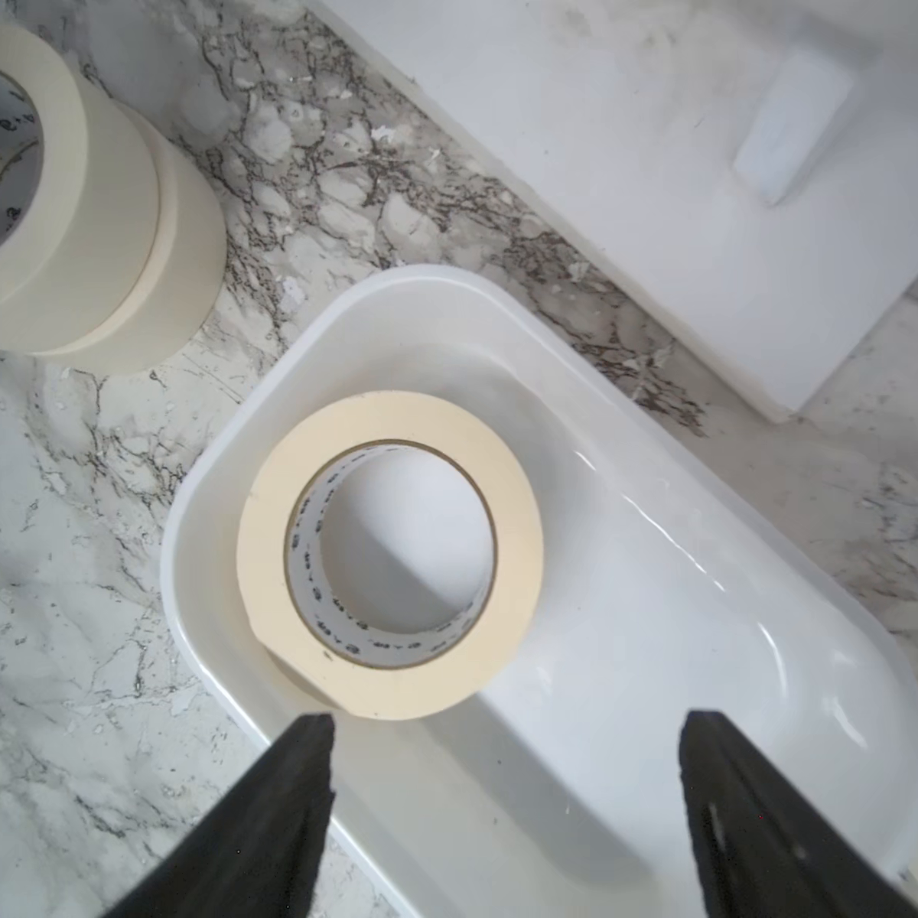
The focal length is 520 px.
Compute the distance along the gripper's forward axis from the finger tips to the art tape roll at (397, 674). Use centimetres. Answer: About 6.5 centimetres.
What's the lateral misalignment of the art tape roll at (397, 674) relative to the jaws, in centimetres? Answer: Something like 3.4 centimetres to the left.
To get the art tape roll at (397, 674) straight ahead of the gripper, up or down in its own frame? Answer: The gripper should go down.
